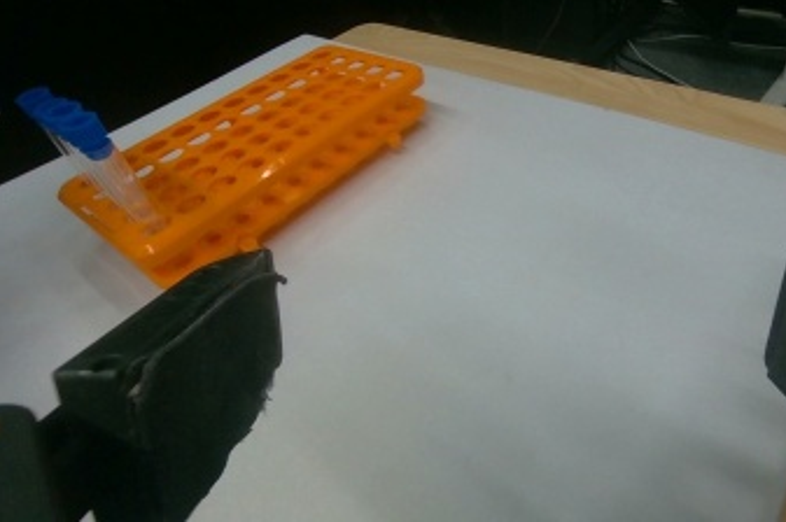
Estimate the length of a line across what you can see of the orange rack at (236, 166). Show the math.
Physical size ≈ 23.6 cm
Edges: (111, 241), (421, 75)
Size in the image = sqrt((421 - 111)^2 + (241 - 75)^2) = 352 px
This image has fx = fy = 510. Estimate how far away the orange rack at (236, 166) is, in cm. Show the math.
Depth = focal length * physical size / size in the image = 510 * 23.6 / 352 = 34.2 cm
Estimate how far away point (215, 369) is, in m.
0.068
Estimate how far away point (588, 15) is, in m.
1.523
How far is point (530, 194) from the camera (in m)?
0.345
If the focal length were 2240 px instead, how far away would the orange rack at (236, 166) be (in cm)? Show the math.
Depth = focal length * physical size / size in the image = 2240 * 23.6 / 352 = 150.2 cm
